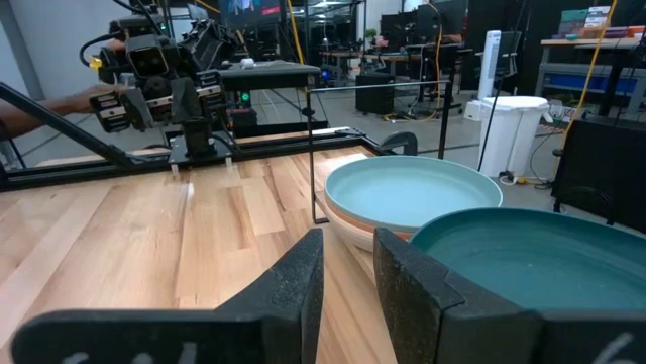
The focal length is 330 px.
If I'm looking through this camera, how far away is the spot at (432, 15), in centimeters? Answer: 391.5 cm.
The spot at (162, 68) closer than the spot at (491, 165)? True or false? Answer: True.
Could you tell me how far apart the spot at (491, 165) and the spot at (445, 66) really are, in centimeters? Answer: 191.9 cm.
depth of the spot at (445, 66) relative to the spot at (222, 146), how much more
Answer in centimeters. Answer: 330.3 cm.
